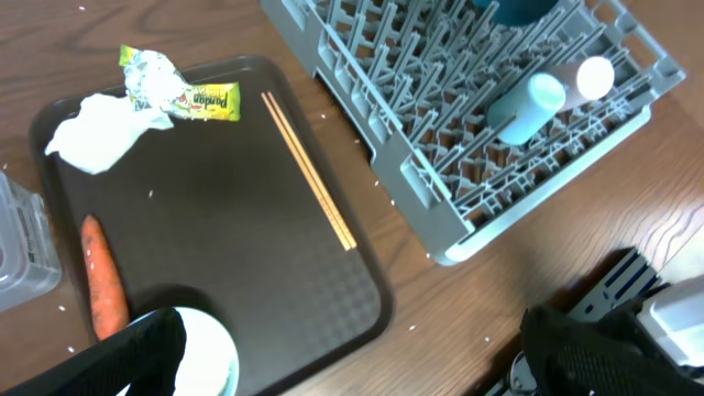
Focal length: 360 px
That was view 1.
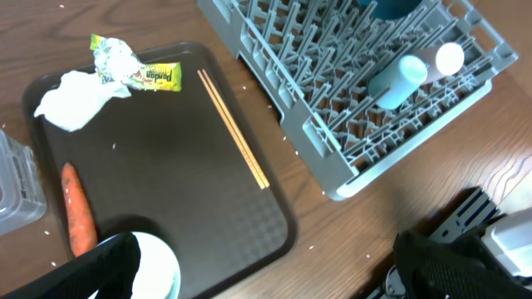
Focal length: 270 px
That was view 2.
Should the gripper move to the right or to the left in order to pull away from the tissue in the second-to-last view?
right
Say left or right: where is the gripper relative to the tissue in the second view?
right
